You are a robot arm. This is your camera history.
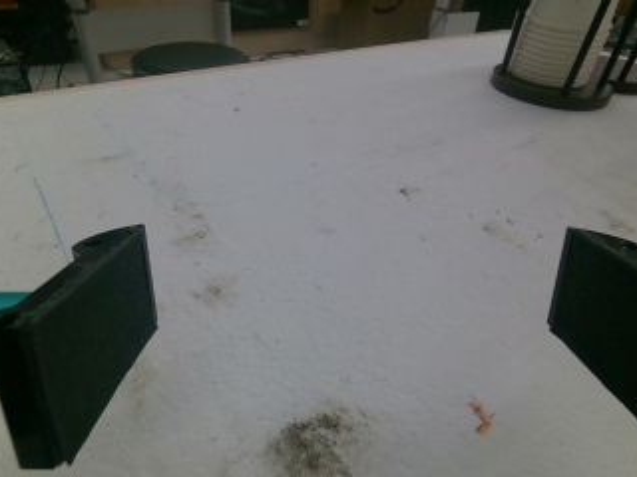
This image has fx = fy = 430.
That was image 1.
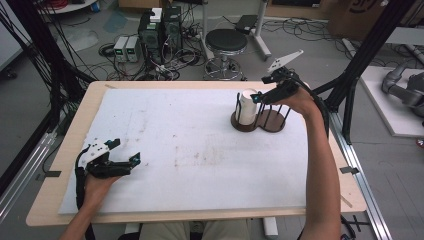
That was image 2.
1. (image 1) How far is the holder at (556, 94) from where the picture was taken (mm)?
approx. 377 mm
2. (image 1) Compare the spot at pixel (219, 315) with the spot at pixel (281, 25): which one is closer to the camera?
the spot at pixel (219, 315)
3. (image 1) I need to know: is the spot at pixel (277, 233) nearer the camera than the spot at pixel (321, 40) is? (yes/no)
yes
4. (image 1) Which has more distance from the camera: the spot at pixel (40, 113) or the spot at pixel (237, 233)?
the spot at pixel (40, 113)
